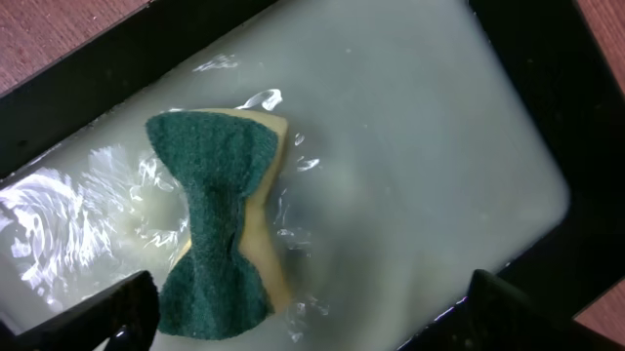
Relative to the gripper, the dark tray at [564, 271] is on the right.
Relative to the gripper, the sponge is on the left.
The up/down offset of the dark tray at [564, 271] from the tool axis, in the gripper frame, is 3.1 centimetres down.
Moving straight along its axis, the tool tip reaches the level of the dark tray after 4.0 centimetres.
